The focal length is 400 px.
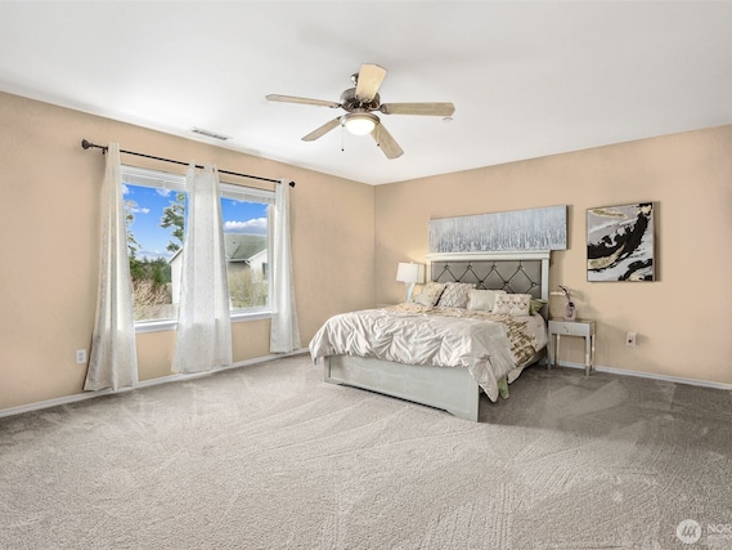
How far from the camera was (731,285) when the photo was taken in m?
3.77

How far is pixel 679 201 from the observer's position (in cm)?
401

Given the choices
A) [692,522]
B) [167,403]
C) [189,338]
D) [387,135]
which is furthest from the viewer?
[189,338]

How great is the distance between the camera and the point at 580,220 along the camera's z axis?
15.3ft

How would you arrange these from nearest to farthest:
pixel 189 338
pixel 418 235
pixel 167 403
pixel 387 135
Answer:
pixel 387 135 → pixel 167 403 → pixel 189 338 → pixel 418 235

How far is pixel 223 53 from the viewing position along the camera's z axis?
2718 mm

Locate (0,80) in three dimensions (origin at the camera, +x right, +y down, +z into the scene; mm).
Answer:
(-2801, -1494, 3190)

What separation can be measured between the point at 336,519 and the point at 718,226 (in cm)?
444

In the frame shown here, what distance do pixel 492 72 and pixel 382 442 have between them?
2.76 meters

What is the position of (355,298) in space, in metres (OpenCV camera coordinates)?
(-0.16, 0.38, 6.49)

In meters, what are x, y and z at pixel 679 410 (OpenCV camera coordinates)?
(2.65, 1.14, 3.24)

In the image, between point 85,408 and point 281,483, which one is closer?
point 281,483

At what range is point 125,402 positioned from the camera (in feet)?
12.2

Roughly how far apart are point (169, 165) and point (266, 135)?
108 centimetres

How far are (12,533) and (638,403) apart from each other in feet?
14.2

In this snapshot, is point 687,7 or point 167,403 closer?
point 687,7

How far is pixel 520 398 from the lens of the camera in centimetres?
361

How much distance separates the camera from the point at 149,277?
435 centimetres

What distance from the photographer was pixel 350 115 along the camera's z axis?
2.76 meters

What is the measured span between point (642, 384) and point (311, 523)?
371cm

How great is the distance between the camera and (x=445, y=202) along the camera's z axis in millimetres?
5920

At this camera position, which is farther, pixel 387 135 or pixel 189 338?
pixel 189 338

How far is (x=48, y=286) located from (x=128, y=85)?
1851mm
